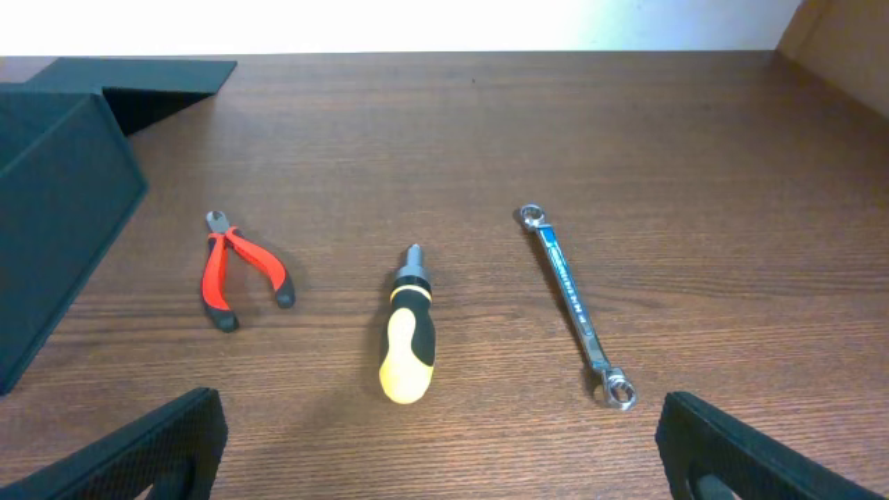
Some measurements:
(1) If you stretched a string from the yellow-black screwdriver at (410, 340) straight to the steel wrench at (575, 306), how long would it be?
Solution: approx. 0.113m
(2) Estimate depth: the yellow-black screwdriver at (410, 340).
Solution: approx. 0.233m
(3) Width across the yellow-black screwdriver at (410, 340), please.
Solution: approx. 0.025m
